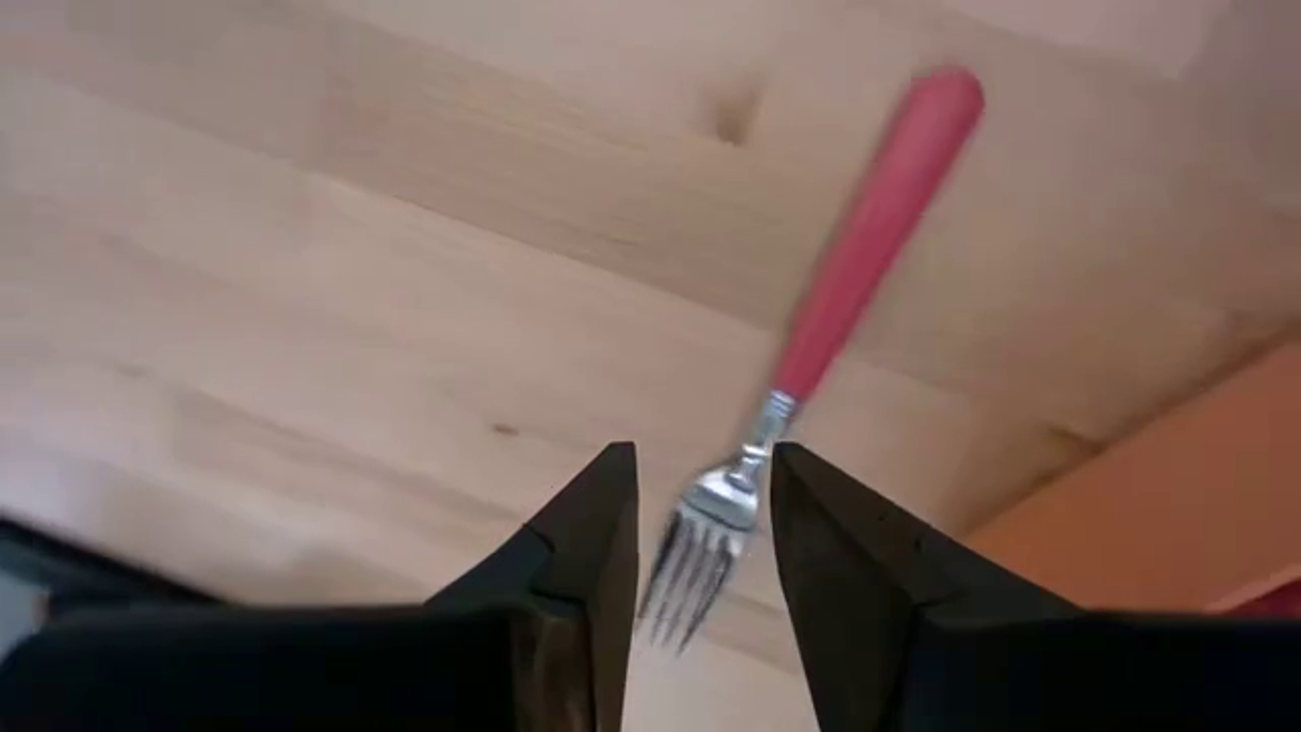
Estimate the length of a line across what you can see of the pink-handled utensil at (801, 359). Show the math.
Actual span ≈ 21.6 cm
Edges: (651, 635), (960, 68)
Span in pixels = √((960 − 651)² + (635 − 68)²) = 646 px
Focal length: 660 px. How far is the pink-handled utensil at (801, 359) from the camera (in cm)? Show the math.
Distance from the camera = focal length × actual span / span in pixels = 660 × 21.6 / 646 = 22.1 cm
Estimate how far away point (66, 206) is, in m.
0.240
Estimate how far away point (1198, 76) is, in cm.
16.7
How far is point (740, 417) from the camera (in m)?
0.219
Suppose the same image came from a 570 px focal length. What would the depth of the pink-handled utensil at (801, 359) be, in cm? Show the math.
Distance from the camera = focal length × actual span / span in pixels = 570 × 21.6 / 646 = 19.1 cm
